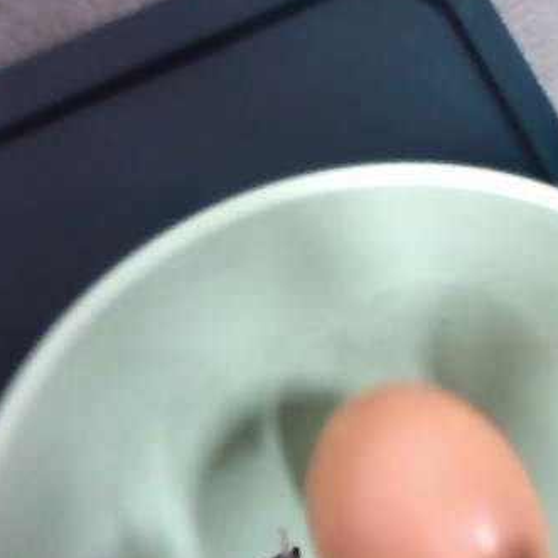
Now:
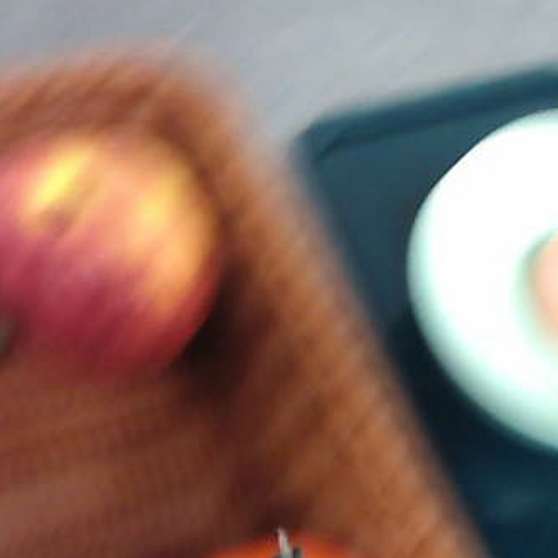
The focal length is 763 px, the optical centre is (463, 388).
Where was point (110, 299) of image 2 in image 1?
out of view
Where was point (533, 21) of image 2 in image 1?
out of view
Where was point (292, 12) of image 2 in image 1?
out of view
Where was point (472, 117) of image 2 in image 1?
[149, 115]
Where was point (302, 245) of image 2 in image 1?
out of view
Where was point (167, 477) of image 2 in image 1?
out of view
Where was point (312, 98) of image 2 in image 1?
out of view
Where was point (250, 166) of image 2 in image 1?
out of view
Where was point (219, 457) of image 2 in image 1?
out of view
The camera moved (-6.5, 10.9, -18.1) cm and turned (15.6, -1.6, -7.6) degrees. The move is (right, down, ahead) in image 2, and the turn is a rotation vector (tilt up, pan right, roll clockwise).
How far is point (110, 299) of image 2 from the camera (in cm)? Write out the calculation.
Same point in image 1: out of view, so can't triangulate
Estimated depth ≈ 23.3 cm
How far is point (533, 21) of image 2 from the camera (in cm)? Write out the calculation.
Same point in image 1: out of view, so can't triangulate
Estimated depth ≈ 40.4 cm
